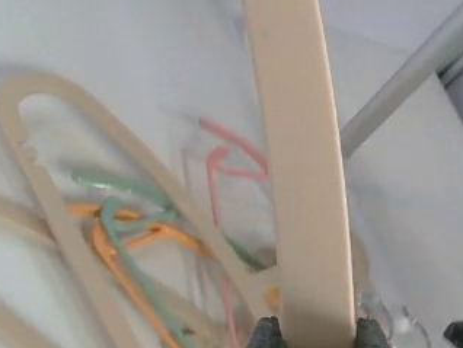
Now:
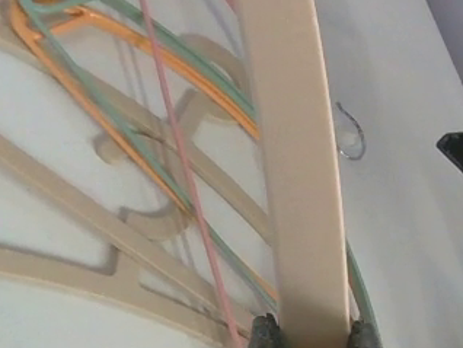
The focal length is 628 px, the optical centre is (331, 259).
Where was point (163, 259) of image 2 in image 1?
out of view
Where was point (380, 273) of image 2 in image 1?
out of view
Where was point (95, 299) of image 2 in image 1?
out of view
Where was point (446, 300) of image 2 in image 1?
out of view
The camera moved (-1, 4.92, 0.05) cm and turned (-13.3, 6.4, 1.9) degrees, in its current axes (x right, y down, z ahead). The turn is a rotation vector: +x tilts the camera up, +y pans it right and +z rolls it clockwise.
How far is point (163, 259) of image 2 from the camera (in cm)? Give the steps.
Match in image 1: out of view, so can't triangulate
Estimated depth ≈ 40.9 cm
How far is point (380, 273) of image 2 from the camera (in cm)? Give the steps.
Match in image 1: out of view, so can't triangulate
Estimated depth ≈ 57.5 cm
